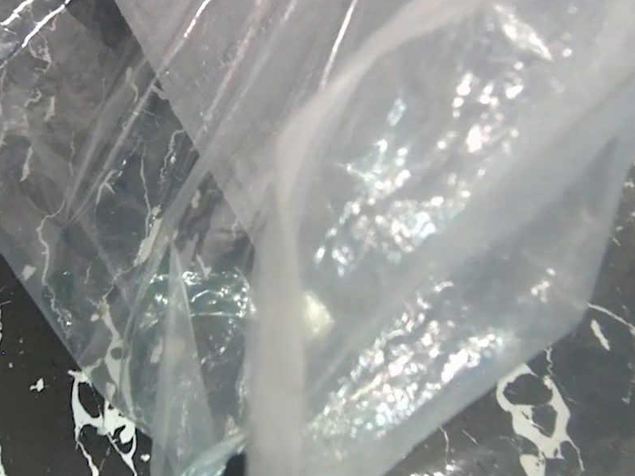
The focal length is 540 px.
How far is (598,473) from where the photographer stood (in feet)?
0.722

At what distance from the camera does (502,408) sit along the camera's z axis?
0.220 meters

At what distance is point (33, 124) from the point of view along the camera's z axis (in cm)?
22.2

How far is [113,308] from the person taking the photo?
0.215 meters

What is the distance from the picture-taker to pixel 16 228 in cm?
21.7

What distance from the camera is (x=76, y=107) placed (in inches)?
8.83

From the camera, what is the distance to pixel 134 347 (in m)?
0.214

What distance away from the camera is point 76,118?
0.224 meters

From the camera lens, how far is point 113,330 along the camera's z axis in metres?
0.214
